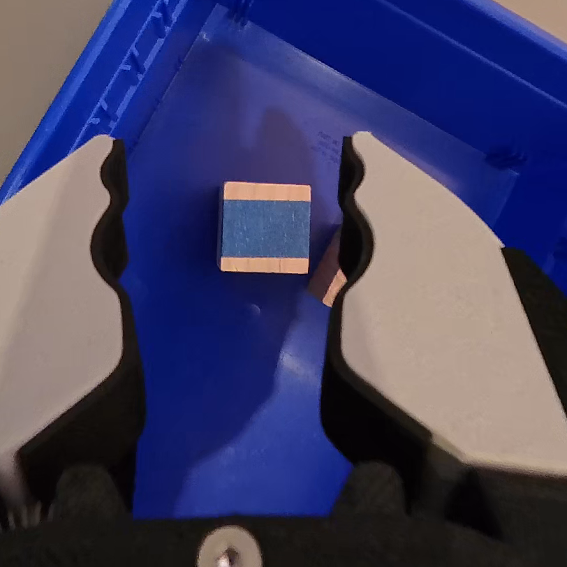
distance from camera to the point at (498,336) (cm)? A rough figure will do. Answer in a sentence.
The distance between the lens and the point at (498,336) is 8 cm.
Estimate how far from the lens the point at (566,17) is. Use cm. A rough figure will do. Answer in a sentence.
Looking through the camera, the point at (566,17) is about 30 cm away.
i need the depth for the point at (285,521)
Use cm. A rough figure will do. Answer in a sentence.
The camera sees the point at (285,521) at a depth of 6 cm.
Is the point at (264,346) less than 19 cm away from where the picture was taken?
no
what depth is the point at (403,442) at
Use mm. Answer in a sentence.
The point at (403,442) has a depth from the camera of 72 mm.
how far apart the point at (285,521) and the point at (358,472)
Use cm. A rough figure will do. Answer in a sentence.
The direct distance between the point at (285,521) and the point at (358,472) works out to 1 cm.
